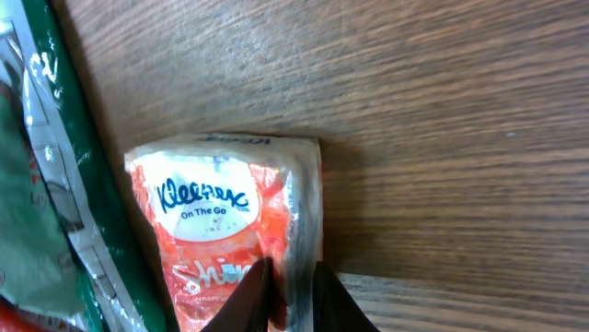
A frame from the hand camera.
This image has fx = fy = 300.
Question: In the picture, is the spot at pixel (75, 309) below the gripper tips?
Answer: Yes.

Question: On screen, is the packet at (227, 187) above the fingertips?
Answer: Yes.

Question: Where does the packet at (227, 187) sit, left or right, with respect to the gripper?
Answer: Going by the photo, left.

